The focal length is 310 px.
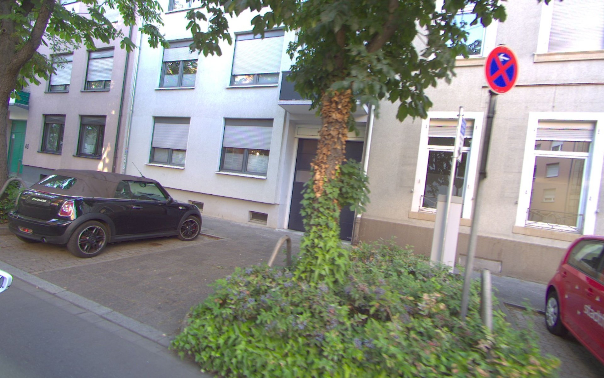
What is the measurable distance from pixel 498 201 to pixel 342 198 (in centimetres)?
606

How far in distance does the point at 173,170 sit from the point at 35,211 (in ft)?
23.4

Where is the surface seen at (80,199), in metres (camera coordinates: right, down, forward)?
(-3.71, 0.04, 5.17)

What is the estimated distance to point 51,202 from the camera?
5137 mm

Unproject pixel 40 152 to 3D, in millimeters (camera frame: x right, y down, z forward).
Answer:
(-13694, -2229, 16160)

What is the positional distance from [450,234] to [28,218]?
720 cm

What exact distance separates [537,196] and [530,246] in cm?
117

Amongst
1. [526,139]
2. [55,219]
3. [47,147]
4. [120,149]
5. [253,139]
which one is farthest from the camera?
[47,147]

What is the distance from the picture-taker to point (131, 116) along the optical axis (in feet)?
43.2

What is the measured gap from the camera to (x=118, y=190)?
6009 mm

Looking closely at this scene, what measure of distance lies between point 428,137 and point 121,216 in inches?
295

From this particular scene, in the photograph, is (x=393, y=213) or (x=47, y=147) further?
(x=47, y=147)

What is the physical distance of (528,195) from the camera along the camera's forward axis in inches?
289

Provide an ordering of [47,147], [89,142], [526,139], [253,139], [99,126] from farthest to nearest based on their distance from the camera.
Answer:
[47,147] > [89,142] > [99,126] > [253,139] > [526,139]

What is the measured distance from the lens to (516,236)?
24.3 ft

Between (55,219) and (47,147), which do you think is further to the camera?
(47,147)

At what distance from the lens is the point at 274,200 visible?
33.4ft

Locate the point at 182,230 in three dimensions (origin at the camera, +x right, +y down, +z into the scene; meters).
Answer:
(-2.92, 0.77, 7.51)

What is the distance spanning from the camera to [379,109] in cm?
240

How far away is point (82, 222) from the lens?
5088 mm

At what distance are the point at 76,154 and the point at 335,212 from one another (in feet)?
53.9

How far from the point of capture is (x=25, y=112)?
17.3m

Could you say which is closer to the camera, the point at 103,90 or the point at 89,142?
the point at 103,90
